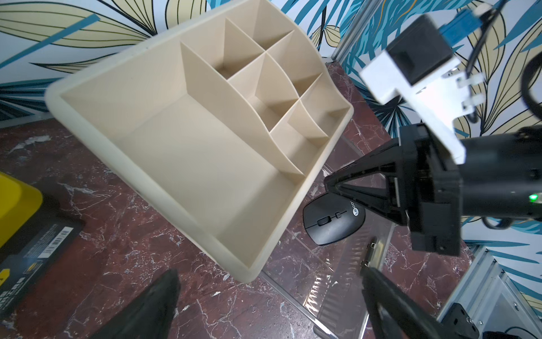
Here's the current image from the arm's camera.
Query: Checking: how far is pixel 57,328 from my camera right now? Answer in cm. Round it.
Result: 26cm
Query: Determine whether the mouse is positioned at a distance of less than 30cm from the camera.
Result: Yes
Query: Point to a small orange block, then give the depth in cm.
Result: No small orange block in this image
